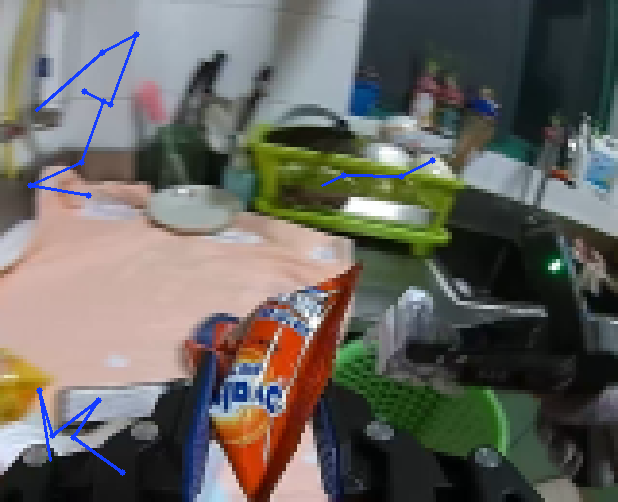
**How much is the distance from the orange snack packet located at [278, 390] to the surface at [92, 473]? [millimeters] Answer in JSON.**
{"result_mm": 57}

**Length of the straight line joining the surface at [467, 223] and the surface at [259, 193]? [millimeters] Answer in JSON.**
{"result_mm": 653}

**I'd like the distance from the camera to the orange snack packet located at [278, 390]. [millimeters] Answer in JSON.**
{"result_mm": 100}

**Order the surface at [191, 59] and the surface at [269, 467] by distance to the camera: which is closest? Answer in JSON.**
{"result": "surface at [269, 467]"}

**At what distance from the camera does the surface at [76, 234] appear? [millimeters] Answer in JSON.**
{"result_mm": 549}

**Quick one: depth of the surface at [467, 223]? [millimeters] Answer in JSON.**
{"result_mm": 1035}

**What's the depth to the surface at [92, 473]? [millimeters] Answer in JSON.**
{"result_mm": 57}

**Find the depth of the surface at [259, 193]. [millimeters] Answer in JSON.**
{"result_mm": 732}

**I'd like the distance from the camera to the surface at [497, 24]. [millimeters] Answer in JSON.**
{"result_mm": 873}

